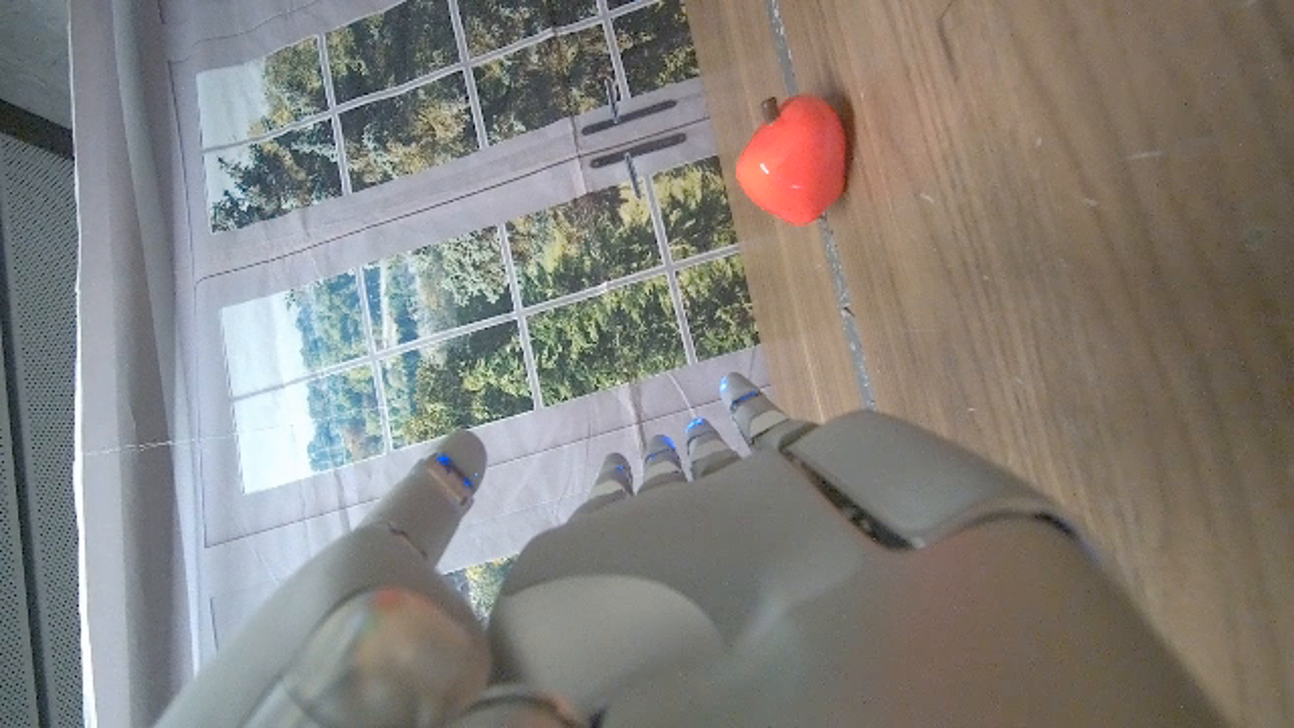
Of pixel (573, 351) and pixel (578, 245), pixel (578, 245) is lower.
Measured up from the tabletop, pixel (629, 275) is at 14.0 cm.
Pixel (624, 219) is 13.2 cm above the tabletop.
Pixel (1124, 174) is 0.0 cm above the tabletop.
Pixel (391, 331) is 45.3 cm above the tabletop.
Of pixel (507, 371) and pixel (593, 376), pixel (507, 371) is higher.
